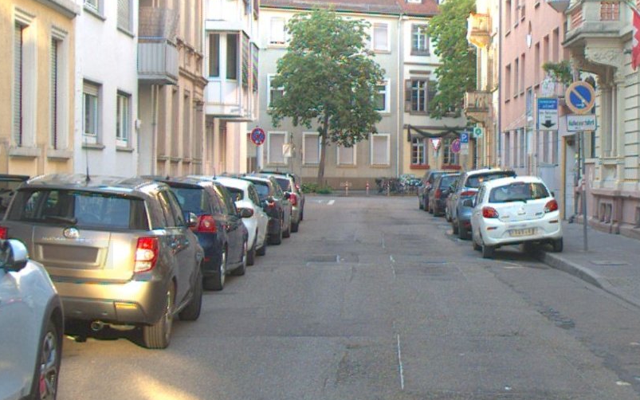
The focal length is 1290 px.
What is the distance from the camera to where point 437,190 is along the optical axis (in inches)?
1829

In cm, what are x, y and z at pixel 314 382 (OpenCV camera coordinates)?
(-4, 130, 961)

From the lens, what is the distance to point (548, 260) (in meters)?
24.5

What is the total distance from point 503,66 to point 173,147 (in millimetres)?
22839

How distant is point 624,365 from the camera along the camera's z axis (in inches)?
424

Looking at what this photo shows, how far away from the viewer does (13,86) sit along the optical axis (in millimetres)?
21301

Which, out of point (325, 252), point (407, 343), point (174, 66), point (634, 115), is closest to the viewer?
point (407, 343)

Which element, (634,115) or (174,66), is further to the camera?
(174,66)

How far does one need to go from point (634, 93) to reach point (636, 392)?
20799 mm

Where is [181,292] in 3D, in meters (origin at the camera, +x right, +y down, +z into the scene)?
(-1.34, 0.86, 12.62)

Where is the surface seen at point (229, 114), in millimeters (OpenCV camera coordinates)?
(-3396, -3069, 48691)

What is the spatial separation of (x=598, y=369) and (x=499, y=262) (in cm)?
1255

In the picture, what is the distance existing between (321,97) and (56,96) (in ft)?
182

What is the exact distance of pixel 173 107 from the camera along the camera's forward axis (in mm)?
38301

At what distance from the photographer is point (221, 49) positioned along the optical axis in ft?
153

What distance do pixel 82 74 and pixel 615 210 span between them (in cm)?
1277

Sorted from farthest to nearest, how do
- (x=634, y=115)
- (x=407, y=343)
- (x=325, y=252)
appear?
(x=634, y=115) > (x=325, y=252) > (x=407, y=343)

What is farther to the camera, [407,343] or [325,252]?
[325,252]

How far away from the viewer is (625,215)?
30.1 meters

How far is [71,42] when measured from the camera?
25342 millimetres

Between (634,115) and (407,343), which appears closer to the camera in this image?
(407,343)

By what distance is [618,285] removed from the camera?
60.2ft

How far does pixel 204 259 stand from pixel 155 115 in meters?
20.9
